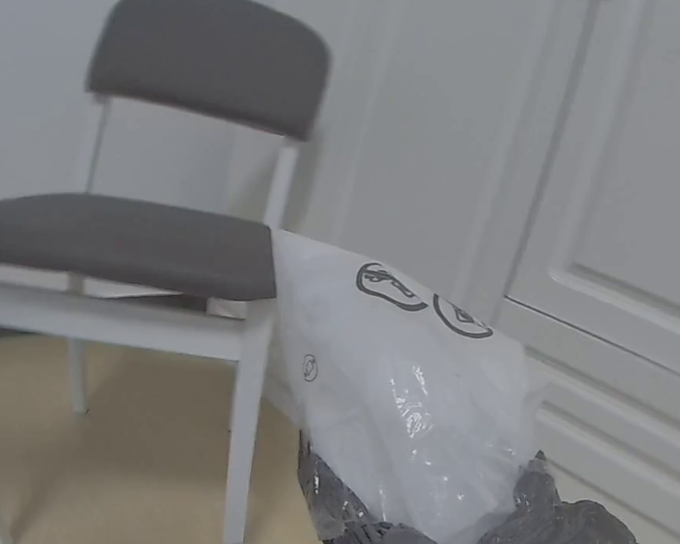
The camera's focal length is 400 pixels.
the spot at pixel (146, 535)-the spot at pixel (614, 161) closer to camera	spot at pixel (614, 161)
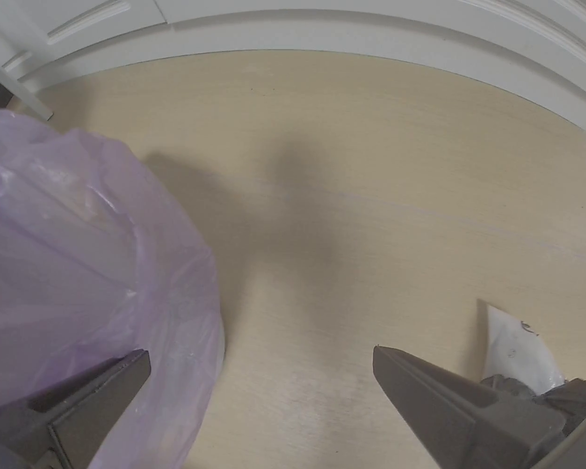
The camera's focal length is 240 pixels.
the spot at pixel (430, 163)-the spot at pixel (362, 382) closer to camera	spot at pixel (362, 382)
